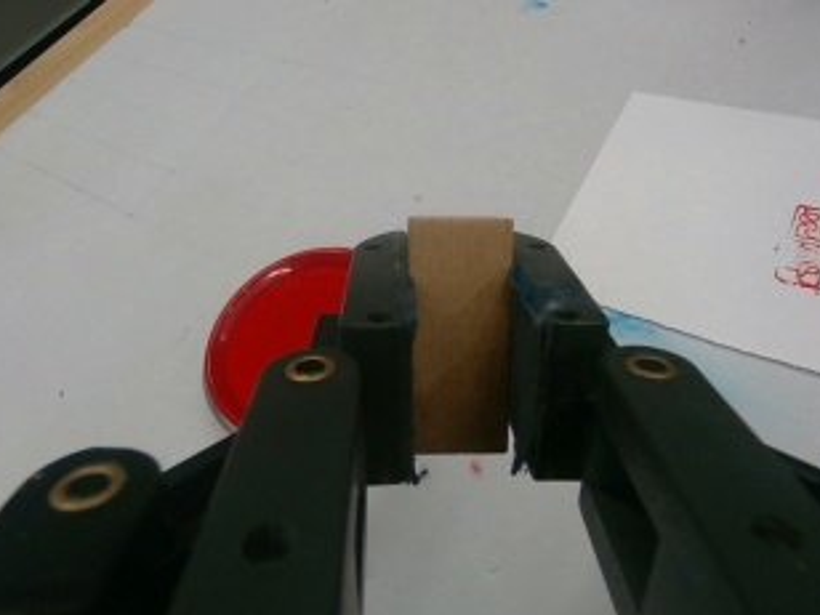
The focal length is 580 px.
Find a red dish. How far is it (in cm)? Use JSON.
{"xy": [272, 326], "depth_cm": 20.8}
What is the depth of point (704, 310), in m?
0.185
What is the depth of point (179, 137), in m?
0.304
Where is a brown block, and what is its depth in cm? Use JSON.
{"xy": [461, 331], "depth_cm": 9.6}
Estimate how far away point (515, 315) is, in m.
0.092
